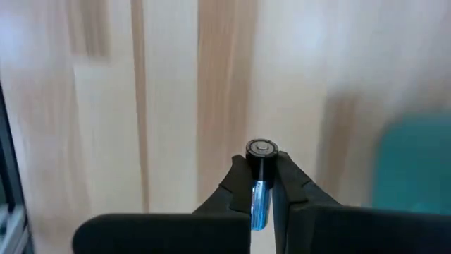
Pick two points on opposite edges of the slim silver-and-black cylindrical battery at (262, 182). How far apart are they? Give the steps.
Physical span ≈ 3.6 cm
Endpoints: (262, 139), (262, 228)
Apparent span = 228 − 139 = 89 px
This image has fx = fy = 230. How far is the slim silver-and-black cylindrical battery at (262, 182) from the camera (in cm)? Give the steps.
Distance = focal length × physical span / apparent span = 230 × 3.6 / 89 = 9.3 cm
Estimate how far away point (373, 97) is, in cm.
15.4
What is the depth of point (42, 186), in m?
0.181
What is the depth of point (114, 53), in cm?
15.3
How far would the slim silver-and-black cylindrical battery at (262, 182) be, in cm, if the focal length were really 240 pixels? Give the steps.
Distance = focal length × physical span / apparent span = 240 × 3.6 / 89 = 9.7 cm
